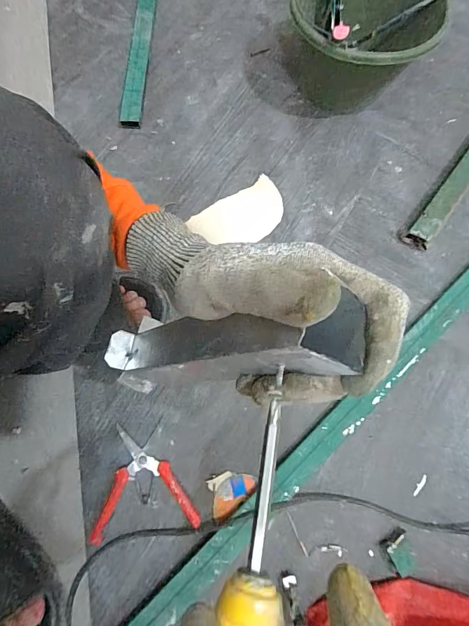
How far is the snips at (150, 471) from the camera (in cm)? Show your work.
Edge pixels: (117, 425), (198, 528)
Real span ≈ 18.2 cm
Apparent span = √((198 - 117)² + (528 - 425)²) = 131 px
Focal length ≈ 380 px
Distance from the camera = focal length × real span / apparent span = 380 × 18.2 / 131 = 52.8 cm
